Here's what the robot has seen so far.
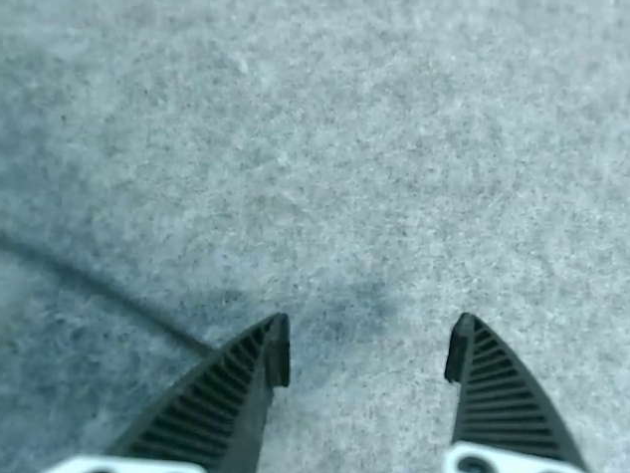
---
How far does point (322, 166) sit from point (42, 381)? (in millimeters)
107 mm
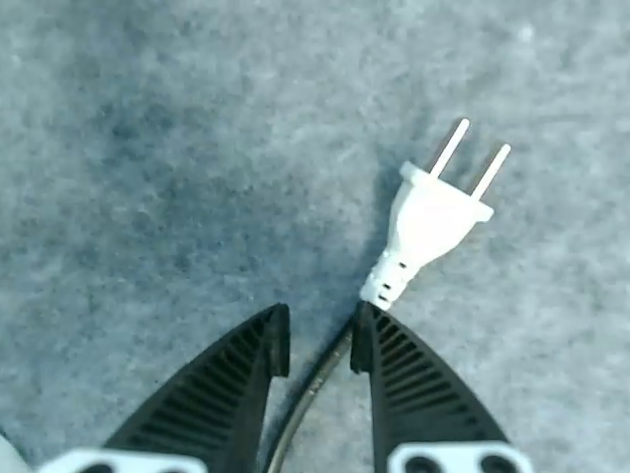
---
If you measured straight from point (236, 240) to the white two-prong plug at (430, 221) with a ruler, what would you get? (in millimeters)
56 mm
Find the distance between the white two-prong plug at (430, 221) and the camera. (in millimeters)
113 mm
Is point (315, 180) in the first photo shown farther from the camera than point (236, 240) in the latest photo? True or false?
True
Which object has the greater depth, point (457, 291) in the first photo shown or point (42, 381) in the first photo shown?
Point (457, 291) in the first photo shown
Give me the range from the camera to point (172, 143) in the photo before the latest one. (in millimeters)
152 mm
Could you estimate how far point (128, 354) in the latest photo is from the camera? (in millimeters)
142 mm
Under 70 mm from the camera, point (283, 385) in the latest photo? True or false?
False
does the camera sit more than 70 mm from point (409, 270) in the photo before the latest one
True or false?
True
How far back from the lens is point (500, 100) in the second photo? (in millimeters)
118 mm
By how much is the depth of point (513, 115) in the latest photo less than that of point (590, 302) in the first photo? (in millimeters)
37 mm
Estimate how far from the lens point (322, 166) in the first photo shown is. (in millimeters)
156 mm
